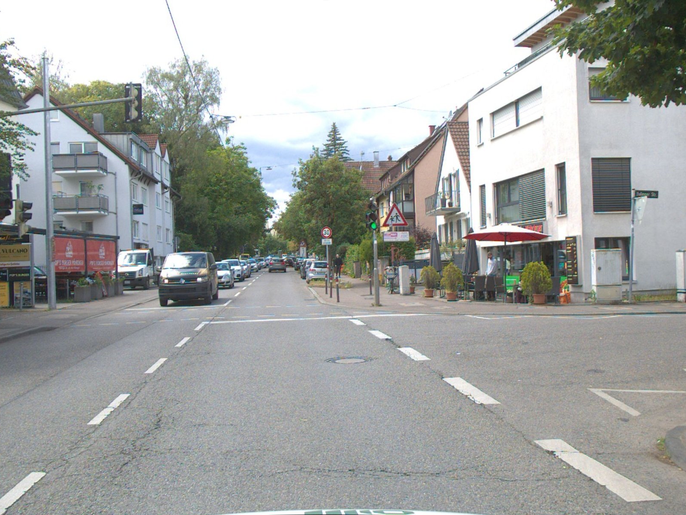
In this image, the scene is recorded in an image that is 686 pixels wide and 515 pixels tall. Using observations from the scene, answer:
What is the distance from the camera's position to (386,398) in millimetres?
7772

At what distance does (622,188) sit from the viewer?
22473mm

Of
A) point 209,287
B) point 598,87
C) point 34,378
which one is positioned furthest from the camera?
point 209,287

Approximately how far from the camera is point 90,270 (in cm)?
3125

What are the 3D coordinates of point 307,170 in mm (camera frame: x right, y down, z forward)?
(-2008, -4701, 39110)

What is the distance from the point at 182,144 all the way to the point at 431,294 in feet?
162

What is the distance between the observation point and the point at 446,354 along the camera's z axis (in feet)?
36.0

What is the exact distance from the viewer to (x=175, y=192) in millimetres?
71017

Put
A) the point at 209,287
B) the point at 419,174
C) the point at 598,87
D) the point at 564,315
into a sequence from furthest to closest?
the point at 419,174, the point at 209,287, the point at 564,315, the point at 598,87

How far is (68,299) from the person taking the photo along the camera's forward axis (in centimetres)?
2777

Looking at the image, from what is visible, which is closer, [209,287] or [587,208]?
[587,208]

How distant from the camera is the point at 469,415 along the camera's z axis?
7.02 meters

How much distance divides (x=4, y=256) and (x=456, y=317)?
16604 mm

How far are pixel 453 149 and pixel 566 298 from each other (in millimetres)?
19842

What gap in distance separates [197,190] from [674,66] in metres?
65.8

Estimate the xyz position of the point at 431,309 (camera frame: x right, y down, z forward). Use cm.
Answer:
(263, 147, 2062)

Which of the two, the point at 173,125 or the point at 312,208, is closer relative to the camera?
the point at 312,208

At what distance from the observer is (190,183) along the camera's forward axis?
236 ft

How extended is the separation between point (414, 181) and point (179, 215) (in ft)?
97.7

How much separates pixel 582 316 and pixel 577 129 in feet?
24.4

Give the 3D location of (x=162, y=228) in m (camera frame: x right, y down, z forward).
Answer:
(-15.21, -2.32, 57.77)

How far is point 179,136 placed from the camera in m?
68.6

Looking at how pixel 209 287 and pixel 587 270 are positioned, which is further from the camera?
pixel 209 287
